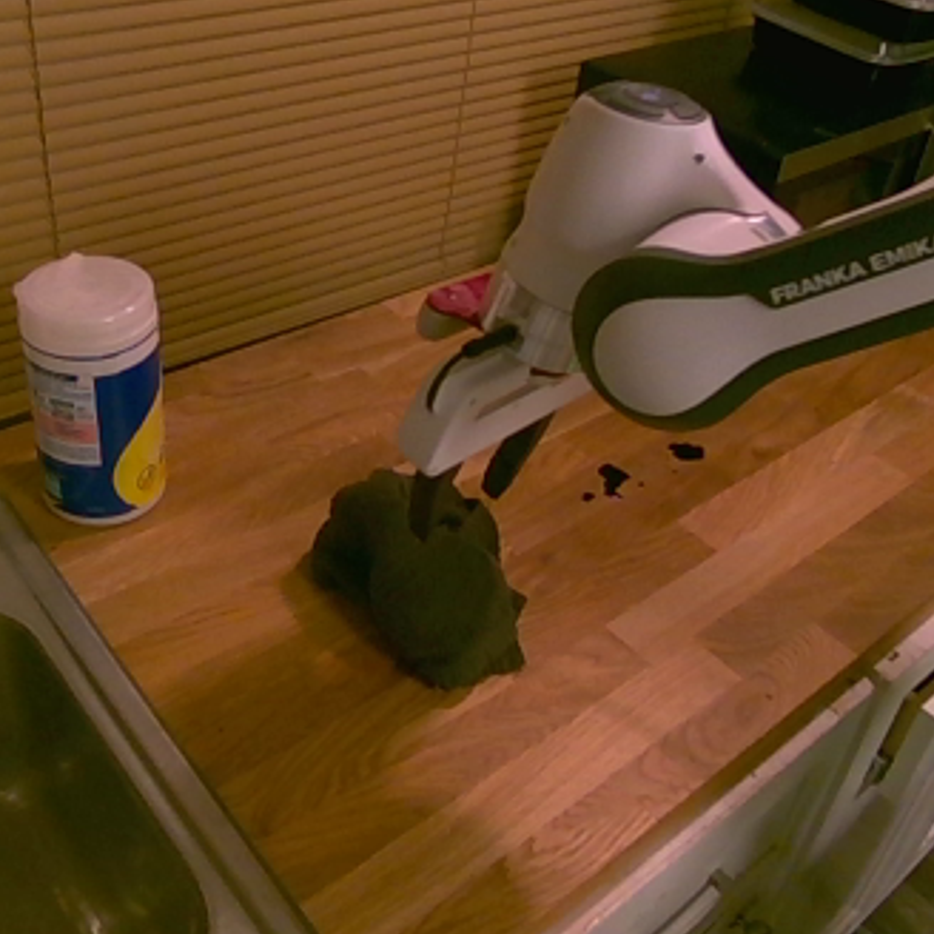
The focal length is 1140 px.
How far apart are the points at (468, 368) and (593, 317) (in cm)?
12.5
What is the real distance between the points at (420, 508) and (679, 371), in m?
0.29
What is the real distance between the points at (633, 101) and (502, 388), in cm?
19.4
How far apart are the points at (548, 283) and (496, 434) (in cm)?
12.3
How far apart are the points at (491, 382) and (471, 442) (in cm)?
5.5
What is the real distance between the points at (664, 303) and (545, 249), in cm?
13.3
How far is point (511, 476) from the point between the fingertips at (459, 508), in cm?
4.7
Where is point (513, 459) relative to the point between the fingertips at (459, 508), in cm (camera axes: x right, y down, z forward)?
4.1, -3.6, 0.3
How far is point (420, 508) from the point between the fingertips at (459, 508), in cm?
5.7
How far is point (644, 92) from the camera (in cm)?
66.5
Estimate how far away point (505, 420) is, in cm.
75.9
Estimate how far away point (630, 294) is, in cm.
57.7
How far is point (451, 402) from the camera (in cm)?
69.9
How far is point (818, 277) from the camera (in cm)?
53.4
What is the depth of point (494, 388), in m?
0.71
